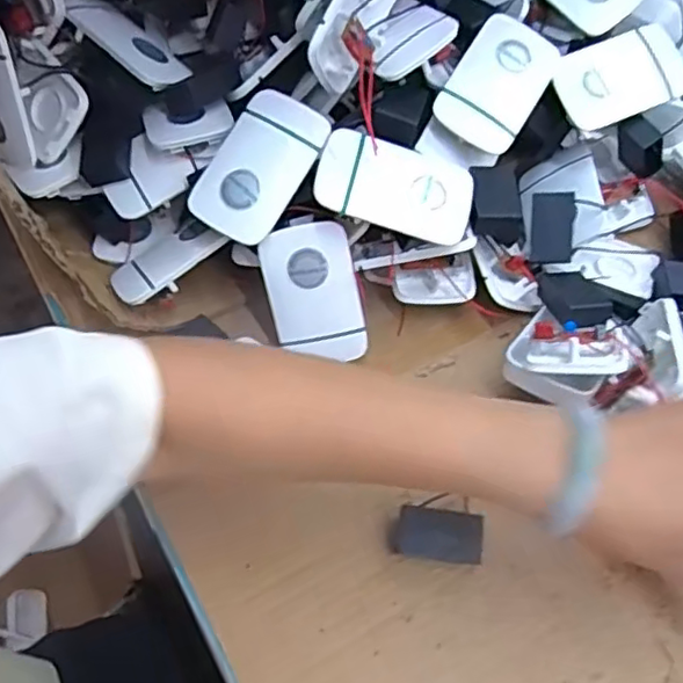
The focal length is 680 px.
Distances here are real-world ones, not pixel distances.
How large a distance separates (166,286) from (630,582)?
342mm

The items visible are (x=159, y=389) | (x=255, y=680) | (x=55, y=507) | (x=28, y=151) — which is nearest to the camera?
(x=55, y=507)

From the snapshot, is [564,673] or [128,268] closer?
[564,673]

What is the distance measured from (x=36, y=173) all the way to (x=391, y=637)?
1.234 feet

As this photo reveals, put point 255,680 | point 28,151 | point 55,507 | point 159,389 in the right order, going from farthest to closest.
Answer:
point 28,151 → point 255,680 → point 159,389 → point 55,507

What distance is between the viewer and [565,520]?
11.61 inches

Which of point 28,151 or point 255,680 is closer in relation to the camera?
point 255,680

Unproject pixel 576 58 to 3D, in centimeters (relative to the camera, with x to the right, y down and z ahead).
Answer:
(16.5, -19.8, 49.6)

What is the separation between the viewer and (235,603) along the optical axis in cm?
38.3

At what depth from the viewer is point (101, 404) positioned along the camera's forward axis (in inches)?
11.25

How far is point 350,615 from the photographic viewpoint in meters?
0.380

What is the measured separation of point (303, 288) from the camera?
1.462 ft

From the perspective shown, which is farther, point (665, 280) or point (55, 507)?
point (665, 280)

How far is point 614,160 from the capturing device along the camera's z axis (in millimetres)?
559

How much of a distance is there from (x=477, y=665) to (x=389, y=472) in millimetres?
144

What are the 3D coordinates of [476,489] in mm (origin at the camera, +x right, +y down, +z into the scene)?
(60, 67, 301)

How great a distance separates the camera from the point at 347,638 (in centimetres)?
37.3

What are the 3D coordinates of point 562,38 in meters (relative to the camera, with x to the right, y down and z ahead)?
(0.166, -0.226, 0.528)

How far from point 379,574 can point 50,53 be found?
404mm

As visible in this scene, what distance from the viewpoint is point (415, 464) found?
304mm

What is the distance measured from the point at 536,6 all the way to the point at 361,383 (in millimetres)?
370

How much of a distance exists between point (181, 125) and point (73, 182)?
0.086 metres

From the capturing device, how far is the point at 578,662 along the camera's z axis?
0.369m
